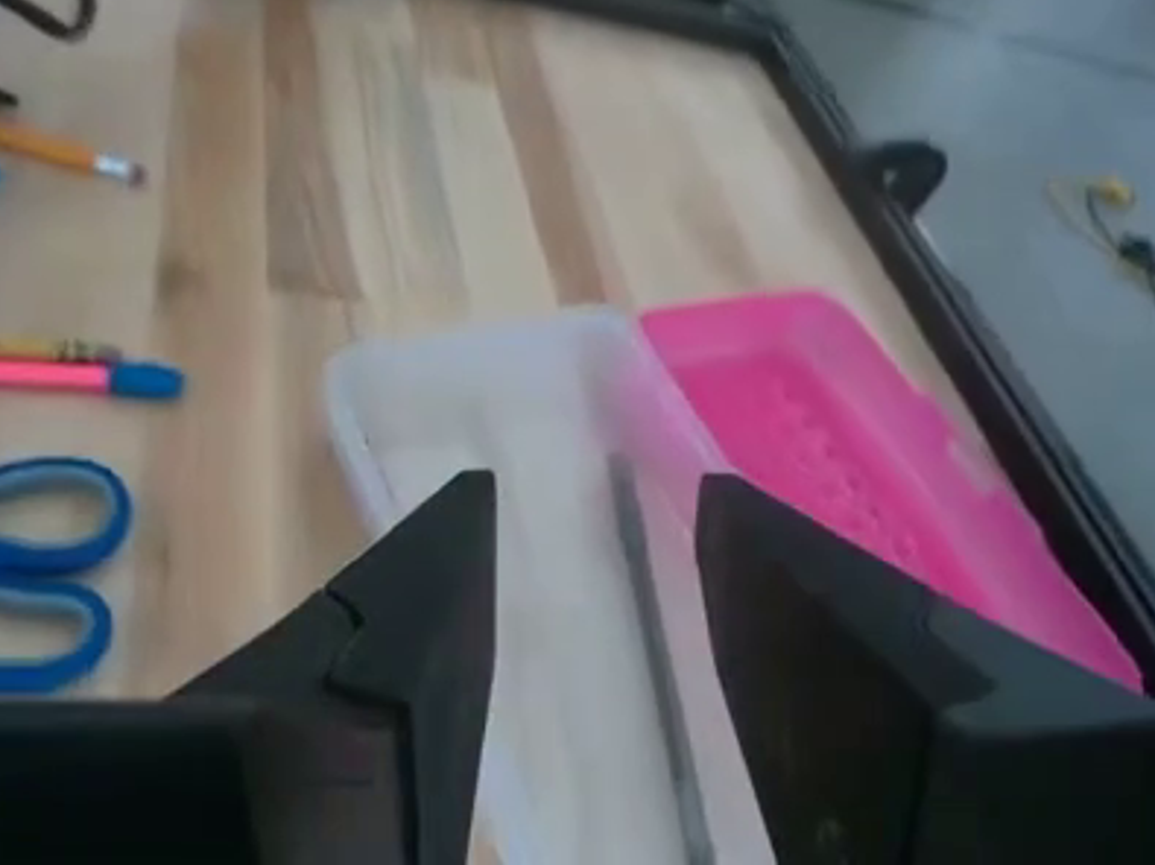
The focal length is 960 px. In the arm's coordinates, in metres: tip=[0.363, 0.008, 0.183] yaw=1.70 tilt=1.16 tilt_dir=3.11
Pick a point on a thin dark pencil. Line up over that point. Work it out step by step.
Thin dark pencil: at (656, 647)
Where the gripper would land: below the image
Error right in the image ≈ 0.114 m
Error up in the image ≈ 0.094 m
Image right, in the arm's axes = (cos(yaw), sin(yaw)) = (cos(1.70), sin(1.70)) = (-0.129, 0.992)
Image up, in the arm's axes = (-sin(yaw), cos(yaw)) = (-0.992, -0.129)
Move = error right * image right + error up * image up = 0.114 * (-0.129, 0.992) + 0.094 * (-0.992, -0.129) = (-0.108, 0.101) m
Target = tip + move = (0.363, 0.008) + (-0.108, 0.101) = (0.255, 0.109) m
Length of the move = sqrt((-0.108)^2 + 0.101^2) = 0.148 m
Lined up before moving (within 0.02 m)? 0.148 >= 0.02, so no
